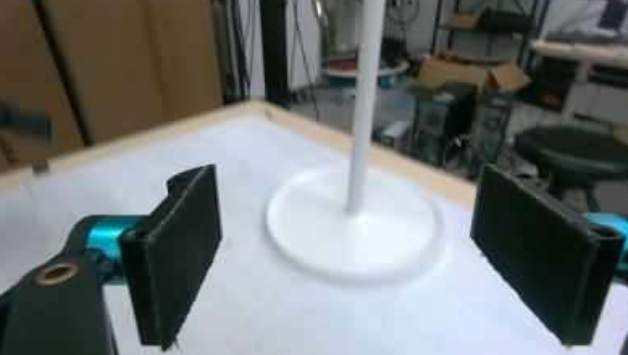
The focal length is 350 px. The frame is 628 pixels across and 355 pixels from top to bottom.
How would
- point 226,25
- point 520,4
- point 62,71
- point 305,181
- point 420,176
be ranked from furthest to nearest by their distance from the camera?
point 520,4
point 226,25
point 62,71
point 420,176
point 305,181

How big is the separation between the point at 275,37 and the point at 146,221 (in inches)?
59.16

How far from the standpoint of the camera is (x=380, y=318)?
1.005ft

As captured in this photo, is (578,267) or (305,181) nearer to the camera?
(578,267)

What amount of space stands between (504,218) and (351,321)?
0.243 metres

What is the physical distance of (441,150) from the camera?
175.6 centimetres

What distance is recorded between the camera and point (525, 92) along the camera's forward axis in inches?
106.46

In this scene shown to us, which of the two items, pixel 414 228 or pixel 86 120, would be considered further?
pixel 86 120

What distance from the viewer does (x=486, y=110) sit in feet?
5.421

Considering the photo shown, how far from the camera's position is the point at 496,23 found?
268.8 cm

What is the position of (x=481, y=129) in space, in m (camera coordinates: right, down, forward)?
(0.808, -0.230, 1.691)

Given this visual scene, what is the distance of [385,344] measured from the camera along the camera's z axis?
0.285 meters

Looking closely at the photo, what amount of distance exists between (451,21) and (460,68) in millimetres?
767

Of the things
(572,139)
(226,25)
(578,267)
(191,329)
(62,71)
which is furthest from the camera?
(226,25)

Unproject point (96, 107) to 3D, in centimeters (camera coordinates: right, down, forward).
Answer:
(-104.1, -33.6, 165.0)

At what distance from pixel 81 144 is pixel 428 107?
173.6 centimetres

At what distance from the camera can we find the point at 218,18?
2.062 metres

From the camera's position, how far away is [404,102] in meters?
2.690

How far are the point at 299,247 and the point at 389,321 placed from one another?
0.374 ft

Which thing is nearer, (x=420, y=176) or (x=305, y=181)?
(x=305, y=181)

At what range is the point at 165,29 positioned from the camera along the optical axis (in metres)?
1.754

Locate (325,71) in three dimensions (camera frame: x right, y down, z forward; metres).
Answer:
(0.096, -0.893, 2.950)

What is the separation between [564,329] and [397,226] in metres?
0.326
